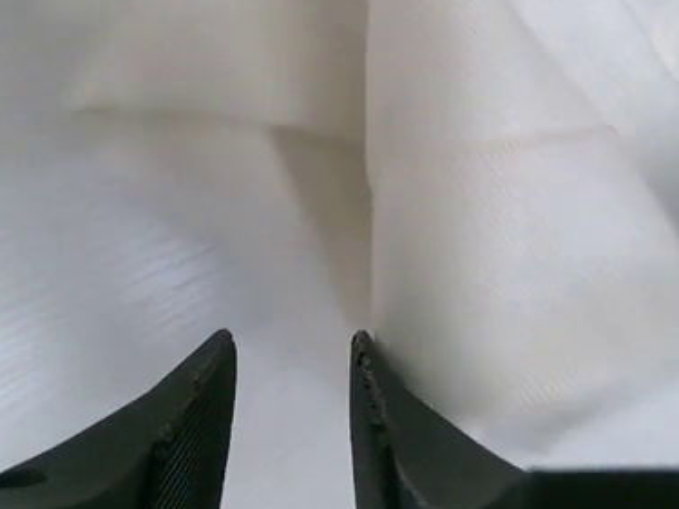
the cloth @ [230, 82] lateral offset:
1.9 centimeters to the left
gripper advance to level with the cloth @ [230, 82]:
8.6 centimeters
